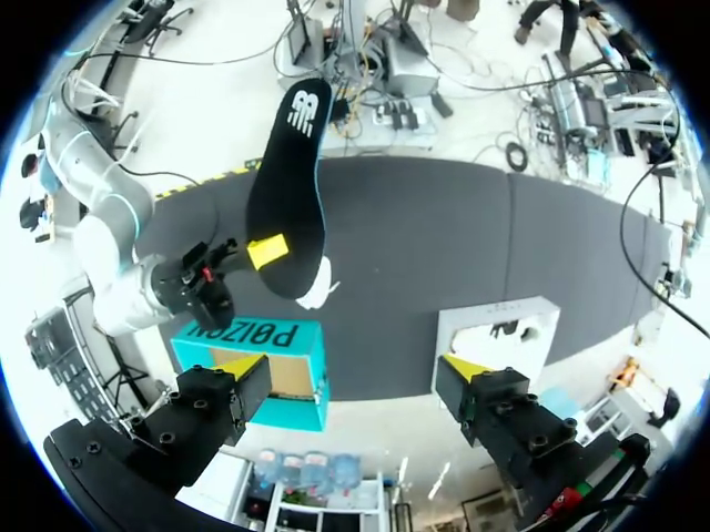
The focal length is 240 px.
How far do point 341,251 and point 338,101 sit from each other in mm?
936

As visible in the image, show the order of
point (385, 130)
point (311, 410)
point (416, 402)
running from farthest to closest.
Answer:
point (416, 402)
point (385, 130)
point (311, 410)

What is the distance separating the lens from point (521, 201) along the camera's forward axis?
509 millimetres

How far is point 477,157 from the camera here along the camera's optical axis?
1.161 meters

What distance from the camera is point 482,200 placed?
51.5cm

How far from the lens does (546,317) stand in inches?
19.57

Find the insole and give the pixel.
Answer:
(291,183)

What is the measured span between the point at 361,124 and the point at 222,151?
2.920 ft

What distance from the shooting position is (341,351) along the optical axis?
2.075ft

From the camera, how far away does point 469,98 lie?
1.040 metres

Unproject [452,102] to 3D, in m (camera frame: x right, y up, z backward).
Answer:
(0.583, 1.028, -1.056)

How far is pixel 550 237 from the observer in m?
0.532

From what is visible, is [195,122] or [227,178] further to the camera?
[195,122]

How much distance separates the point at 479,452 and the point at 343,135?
3.530 meters

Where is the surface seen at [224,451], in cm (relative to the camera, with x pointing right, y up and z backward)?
(-176.4, -241.9, -207.6)

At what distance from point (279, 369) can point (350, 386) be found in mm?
225

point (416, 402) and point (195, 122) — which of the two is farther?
point (416, 402)

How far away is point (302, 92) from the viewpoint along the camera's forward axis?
21.8 cm
